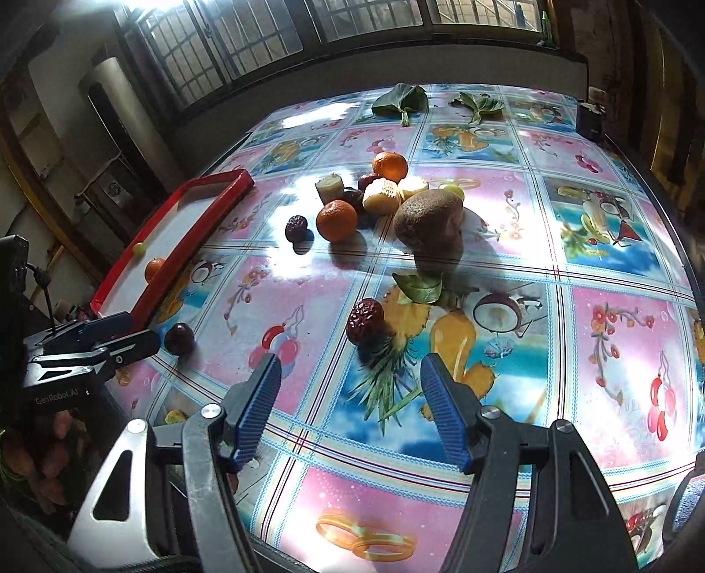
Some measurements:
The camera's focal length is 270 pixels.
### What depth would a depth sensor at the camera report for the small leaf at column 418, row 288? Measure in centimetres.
It's about 18.5 centimeters away.

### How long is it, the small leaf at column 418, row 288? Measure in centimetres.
3.1 centimeters, roughly.

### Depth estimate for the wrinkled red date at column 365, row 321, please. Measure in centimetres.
16.1 centimeters or so.

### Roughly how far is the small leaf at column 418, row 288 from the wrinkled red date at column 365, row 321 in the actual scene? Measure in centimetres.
My estimate is 4.9 centimeters.

